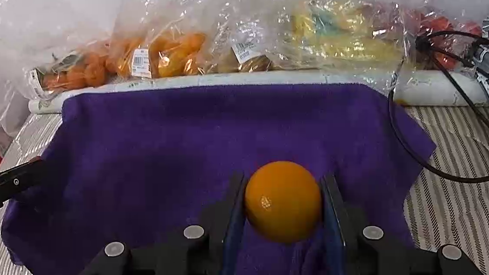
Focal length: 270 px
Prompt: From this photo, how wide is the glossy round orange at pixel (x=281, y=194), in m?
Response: 0.030 m.

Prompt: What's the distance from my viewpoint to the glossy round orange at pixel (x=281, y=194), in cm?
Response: 9.7 cm.

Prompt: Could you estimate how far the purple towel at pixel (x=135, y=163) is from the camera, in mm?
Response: 222 mm.

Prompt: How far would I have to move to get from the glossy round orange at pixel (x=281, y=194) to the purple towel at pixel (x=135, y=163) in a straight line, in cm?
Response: 18.9 cm.

